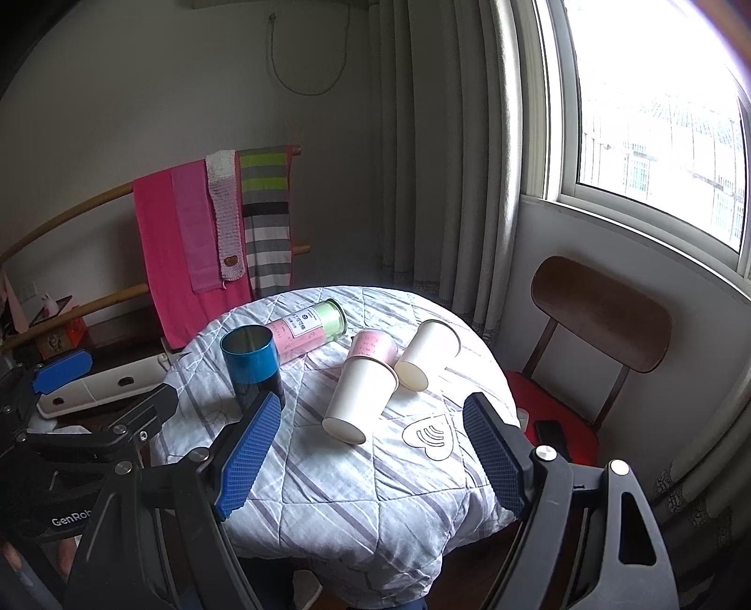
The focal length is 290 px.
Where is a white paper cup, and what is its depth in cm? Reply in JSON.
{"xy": [364, 390], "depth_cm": 30.7}
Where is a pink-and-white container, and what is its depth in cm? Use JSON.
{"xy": [306, 329], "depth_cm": 43.0}
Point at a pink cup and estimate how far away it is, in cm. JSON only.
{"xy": [371, 344], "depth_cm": 38.4}
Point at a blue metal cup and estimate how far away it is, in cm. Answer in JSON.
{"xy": [254, 354], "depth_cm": 28.9}
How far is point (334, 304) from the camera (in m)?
0.474
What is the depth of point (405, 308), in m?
0.576
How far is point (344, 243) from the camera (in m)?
1.598
